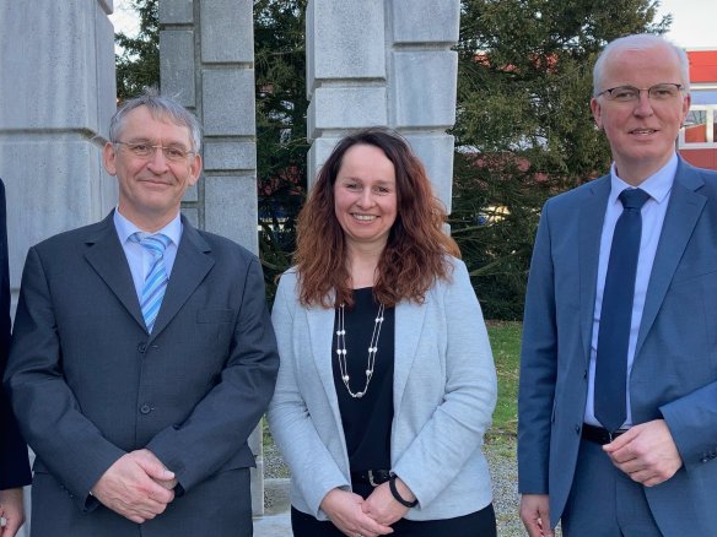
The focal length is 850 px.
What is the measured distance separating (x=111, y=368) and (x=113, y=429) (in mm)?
182

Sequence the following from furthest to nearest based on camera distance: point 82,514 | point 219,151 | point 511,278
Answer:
point 511,278, point 219,151, point 82,514

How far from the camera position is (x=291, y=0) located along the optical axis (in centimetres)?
1555

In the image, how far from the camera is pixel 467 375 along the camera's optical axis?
277 centimetres

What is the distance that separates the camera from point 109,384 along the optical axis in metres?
2.49

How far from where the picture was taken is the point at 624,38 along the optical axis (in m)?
2.80

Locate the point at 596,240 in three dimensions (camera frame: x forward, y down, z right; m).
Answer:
(2.74, -0.09, 0.74)

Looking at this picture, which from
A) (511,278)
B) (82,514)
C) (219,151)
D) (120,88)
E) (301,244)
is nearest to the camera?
(82,514)

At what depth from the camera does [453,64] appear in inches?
185

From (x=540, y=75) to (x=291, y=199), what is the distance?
240 inches

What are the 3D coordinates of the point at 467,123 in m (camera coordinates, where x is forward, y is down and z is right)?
(16.29, -2.74, 2.03)

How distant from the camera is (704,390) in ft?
8.12

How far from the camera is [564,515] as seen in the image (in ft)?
9.14

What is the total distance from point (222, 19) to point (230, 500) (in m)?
5.75

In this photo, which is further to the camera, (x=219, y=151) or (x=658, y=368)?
(x=219, y=151)

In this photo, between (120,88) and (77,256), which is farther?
(120,88)

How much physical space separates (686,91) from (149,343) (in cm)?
181

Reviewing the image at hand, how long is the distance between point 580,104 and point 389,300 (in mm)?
15831

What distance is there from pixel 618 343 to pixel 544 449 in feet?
1.59

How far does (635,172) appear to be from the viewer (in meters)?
2.73

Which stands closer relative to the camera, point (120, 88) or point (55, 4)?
point (55, 4)

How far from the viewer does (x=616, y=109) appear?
105 inches

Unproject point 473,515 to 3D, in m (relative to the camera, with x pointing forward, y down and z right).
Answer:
(2.76, 0.79, 0.36)
